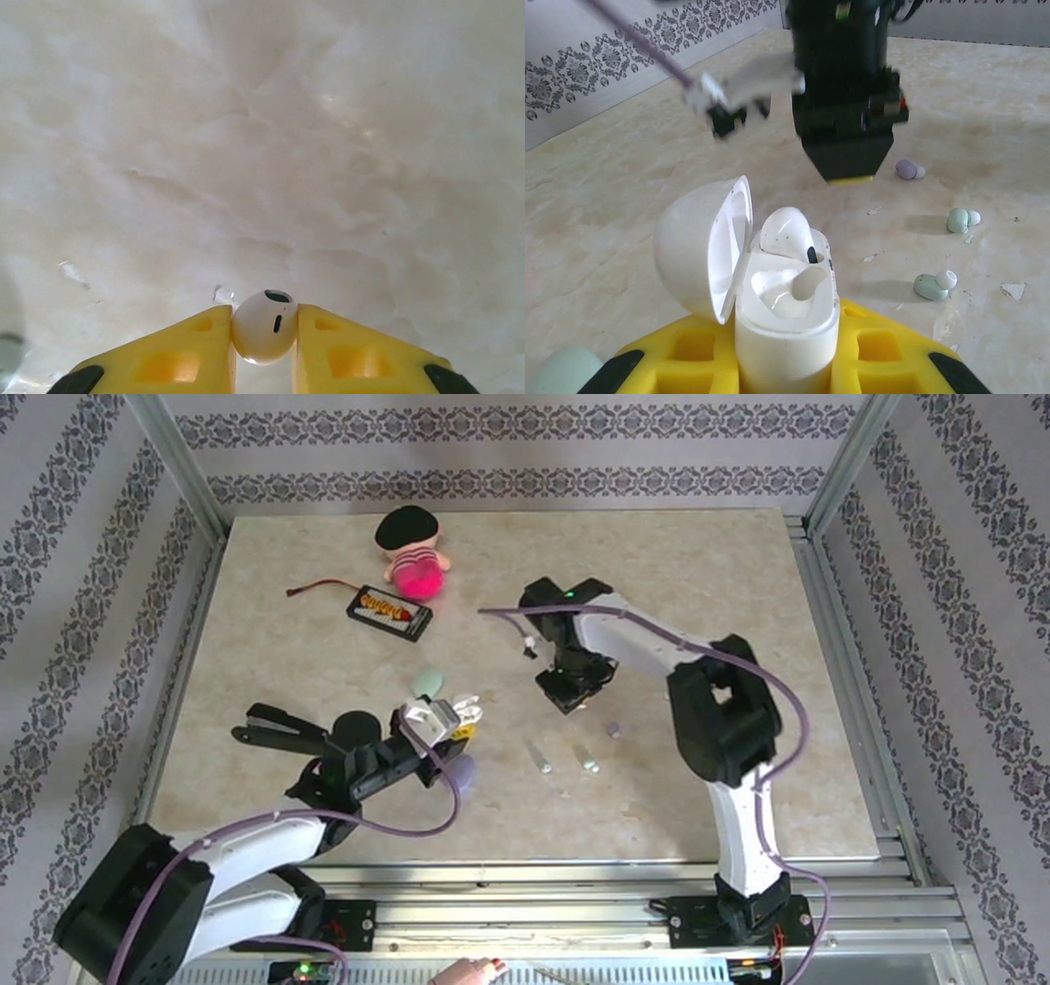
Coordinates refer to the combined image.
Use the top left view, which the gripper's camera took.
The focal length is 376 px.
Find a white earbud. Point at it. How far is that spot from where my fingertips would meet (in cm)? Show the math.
Where the fingertips would meet: at (262, 325), depth ≈ 9.3 cm
White earbud: at (263, 322), depth ≈ 8.0 cm
Ahead = object depth − fingertip depth = 8.0 − 9.3 = -1.3 cm
Right of the fingertips ≈ 0.0 cm
Down from the fingertips ≈ -0.6 cm
Straight-line distance = √(ahead² + right² + down²) = √((-1.3)² + 0.0² + (-0.6)²) = 1.4 cm
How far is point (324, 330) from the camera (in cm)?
7.6
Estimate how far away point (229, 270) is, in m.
0.13
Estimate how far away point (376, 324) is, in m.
0.14
